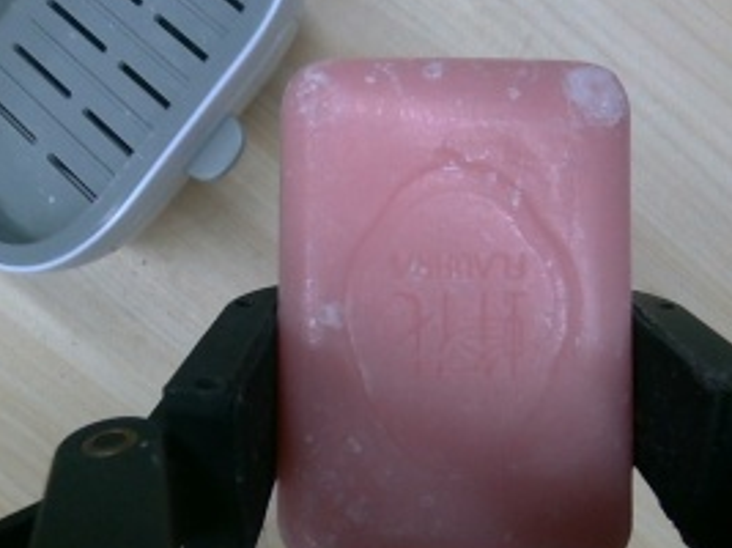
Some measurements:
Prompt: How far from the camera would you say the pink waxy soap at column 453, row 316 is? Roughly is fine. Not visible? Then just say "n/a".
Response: approx. 82 mm

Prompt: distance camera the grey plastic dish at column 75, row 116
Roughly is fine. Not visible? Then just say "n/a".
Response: approx. 173 mm

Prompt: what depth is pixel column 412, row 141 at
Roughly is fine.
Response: approx. 83 mm

